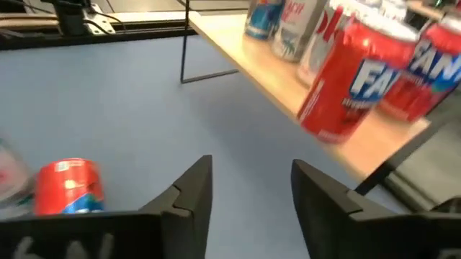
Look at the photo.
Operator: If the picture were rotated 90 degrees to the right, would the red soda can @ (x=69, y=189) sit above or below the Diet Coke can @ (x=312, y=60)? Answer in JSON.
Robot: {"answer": "above"}
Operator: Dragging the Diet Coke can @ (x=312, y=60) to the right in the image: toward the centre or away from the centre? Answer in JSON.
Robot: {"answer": "away from the centre"}
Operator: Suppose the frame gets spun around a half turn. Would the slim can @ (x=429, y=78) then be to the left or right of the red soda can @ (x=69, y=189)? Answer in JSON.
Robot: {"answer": "left"}
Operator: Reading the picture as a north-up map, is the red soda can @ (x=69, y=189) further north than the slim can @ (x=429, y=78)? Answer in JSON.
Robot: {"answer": "no"}
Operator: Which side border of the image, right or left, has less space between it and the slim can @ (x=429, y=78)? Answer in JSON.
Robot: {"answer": "right"}
